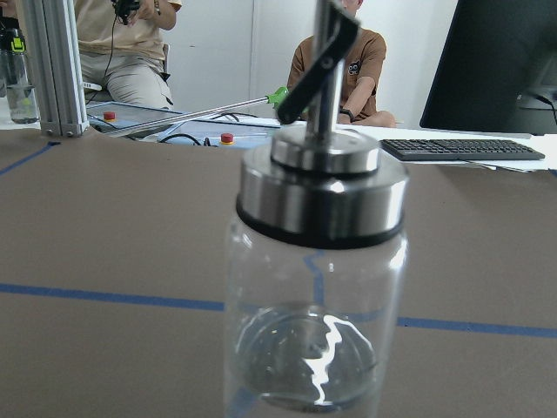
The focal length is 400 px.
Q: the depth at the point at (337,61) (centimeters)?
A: 10.7 cm.
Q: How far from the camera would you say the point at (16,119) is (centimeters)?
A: The camera is 108.3 cm from the point at (16,119).
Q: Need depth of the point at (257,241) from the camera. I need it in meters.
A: Close to 0.117 m.
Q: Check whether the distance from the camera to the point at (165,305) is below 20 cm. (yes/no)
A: no
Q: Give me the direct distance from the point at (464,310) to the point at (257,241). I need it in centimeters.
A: approx 27.4 cm
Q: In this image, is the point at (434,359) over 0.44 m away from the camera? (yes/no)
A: no
